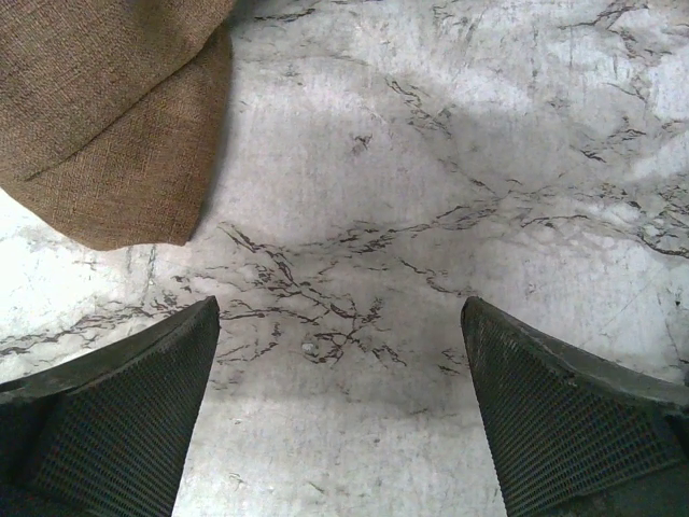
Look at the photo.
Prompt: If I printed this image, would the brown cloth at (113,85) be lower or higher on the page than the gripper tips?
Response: higher

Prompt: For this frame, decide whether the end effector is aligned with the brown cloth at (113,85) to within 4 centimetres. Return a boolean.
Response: false

